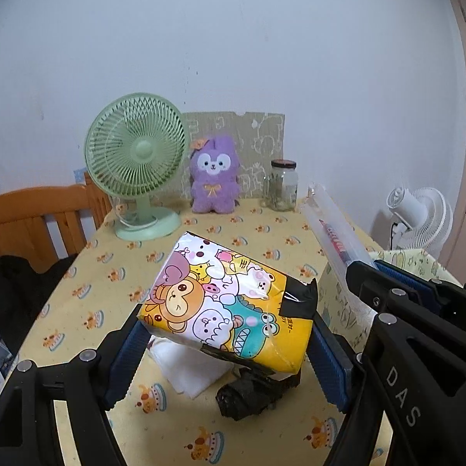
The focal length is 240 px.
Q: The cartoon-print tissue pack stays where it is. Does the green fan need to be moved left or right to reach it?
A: Right.
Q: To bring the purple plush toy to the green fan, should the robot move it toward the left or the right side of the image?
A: Left.
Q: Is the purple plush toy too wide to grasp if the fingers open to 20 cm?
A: No.
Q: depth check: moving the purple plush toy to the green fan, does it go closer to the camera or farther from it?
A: Closer.
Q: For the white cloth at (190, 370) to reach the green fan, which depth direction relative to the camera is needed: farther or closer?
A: Farther.
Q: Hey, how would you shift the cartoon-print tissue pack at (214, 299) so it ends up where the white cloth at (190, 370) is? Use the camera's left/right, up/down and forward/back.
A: Left 3.1 cm, down 10.8 cm, forward 12.6 cm.
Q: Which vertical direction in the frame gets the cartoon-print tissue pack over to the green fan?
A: Up.
